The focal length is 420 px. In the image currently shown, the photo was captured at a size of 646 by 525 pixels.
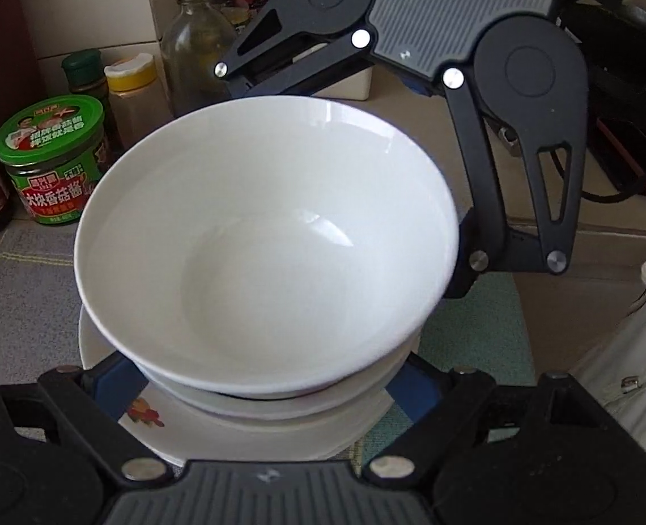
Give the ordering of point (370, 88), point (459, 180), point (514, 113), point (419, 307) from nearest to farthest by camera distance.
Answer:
point (419, 307) → point (514, 113) → point (459, 180) → point (370, 88)

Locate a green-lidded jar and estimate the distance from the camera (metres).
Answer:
[54,159], 0.267 metres

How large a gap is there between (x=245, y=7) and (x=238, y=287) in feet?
1.219

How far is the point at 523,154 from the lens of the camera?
0.408 ft

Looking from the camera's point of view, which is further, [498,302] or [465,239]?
[498,302]

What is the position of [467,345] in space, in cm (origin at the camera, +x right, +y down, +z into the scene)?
(8.9, 5.0, 24.3)

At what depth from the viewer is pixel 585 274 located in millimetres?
397

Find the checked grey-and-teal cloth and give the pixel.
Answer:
[5,255]

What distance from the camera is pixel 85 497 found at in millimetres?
49

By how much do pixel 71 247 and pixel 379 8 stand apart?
28.3cm

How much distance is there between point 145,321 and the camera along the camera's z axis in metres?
0.110

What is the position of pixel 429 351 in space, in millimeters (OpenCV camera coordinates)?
(64, 52, 242)

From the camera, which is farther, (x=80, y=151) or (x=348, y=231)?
(x=80, y=151)

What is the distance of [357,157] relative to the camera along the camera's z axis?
141 mm

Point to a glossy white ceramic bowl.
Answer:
[266, 244]

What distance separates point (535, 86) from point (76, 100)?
0.357m

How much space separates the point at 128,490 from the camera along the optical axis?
5.5 centimetres

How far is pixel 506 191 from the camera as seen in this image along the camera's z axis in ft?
1.160

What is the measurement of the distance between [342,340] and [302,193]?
55 mm

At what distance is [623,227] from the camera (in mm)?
360
